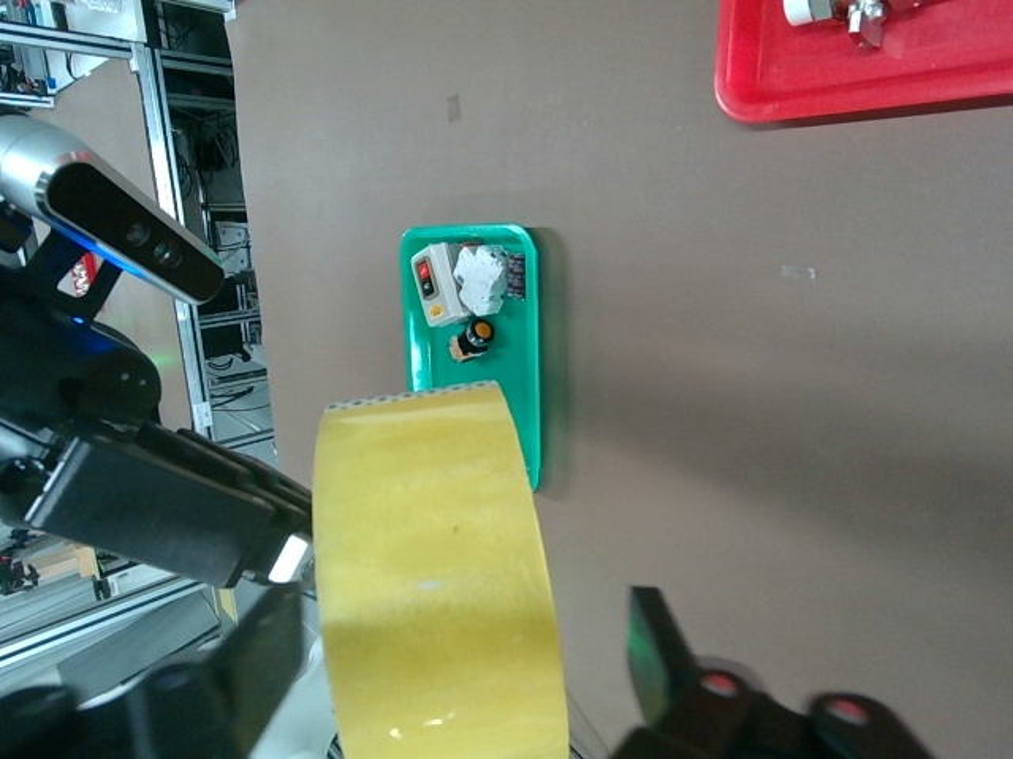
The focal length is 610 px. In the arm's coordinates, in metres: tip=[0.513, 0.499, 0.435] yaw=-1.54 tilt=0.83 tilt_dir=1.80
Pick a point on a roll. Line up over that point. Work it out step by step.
Roll: pixel (429, 554)
Going straight down, the gripper lands at: (470, 604)
Gap right in the picture ≈ 0.003 m
Gap up in the picture ≈ 0.022 m
Picture right, in the arm's axes = (cos(yaw), sin(yaw)) = (cos(-1.54), sin(-1.54)) = (0.031, -1.000)
Picture up, in the arm's axes = (-sin(yaw), cos(yaw)) = (1.000, 0.031)
Move = gap right · picture right + gap up · picture up = 0.003 · (0.031, -1.000) + 0.022 · (1.000, 0.031) = (0.022, -0.002) m
Goal = tip + move = (0.513, 0.499) + (0.022, -0.002) = (0.535, 0.497) m
Distance to move = √(0.022² + (-0.002)²) = 0.022 m
Already lined up (within 0.02 m)? 0.022 ≥ 0.02, so no
